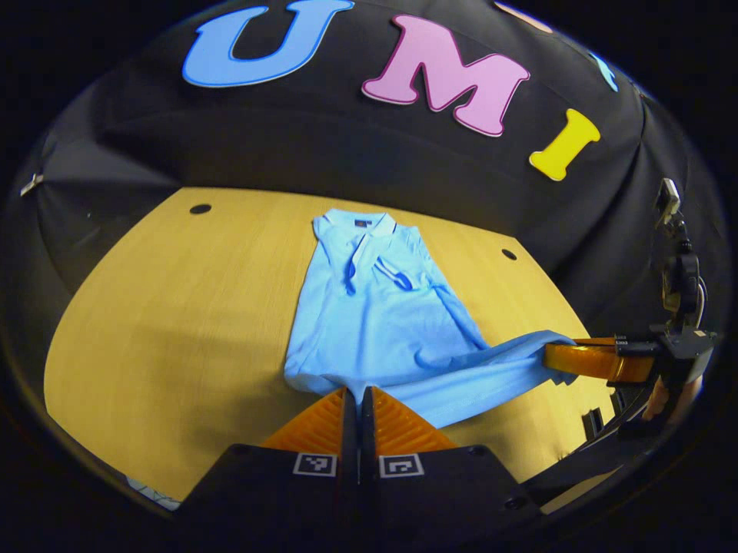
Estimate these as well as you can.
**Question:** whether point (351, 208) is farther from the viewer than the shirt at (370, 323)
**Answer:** yes

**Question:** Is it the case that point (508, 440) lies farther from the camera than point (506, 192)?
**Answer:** no

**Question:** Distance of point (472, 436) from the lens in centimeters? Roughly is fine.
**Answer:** around 22 centimeters

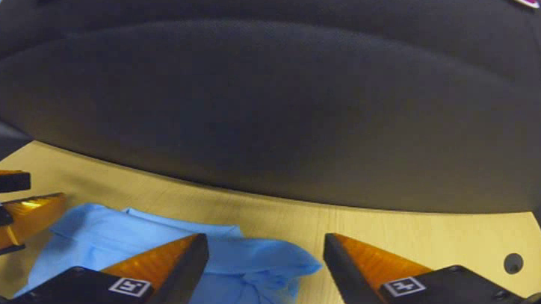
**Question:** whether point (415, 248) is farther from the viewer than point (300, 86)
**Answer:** yes

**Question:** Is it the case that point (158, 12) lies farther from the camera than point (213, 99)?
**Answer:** no

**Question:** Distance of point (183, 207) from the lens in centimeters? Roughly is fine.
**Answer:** around 29 centimeters

